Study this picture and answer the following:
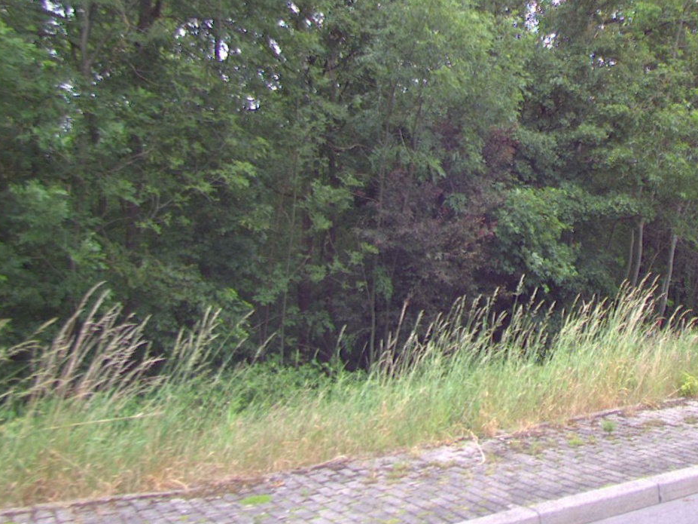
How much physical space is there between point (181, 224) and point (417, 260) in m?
4.00

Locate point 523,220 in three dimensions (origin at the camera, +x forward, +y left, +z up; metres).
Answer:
(12.29, -2.94, 0.67)

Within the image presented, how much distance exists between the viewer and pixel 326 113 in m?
13.7

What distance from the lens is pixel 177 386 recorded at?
35.6 feet

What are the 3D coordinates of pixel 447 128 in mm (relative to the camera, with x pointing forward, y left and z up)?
(13046, -1757, 2262)

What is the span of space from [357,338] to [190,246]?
353 centimetres

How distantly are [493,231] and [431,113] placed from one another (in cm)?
308

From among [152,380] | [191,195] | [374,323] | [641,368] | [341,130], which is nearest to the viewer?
[641,368]

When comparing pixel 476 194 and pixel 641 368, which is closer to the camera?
pixel 641 368

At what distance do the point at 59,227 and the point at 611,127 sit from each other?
9.85 m

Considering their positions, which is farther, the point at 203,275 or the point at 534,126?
the point at 534,126

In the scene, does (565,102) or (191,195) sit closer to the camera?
(191,195)

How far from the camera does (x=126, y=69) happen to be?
12.5 meters

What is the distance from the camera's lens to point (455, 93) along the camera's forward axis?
12.3m

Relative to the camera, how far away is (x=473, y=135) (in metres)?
12.2

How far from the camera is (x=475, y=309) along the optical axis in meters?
14.8

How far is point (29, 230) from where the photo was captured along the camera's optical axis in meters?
8.83

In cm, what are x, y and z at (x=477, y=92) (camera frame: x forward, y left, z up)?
(1232, -216, 273)

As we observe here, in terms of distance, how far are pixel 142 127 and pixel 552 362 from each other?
22.3 ft

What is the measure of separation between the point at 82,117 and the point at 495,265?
6.89 meters

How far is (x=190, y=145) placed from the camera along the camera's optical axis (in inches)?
445

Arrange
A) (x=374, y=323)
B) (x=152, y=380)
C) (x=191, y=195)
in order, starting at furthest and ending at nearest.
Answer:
(x=374, y=323) → (x=191, y=195) → (x=152, y=380)

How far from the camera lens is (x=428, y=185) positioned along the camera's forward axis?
13.5 meters
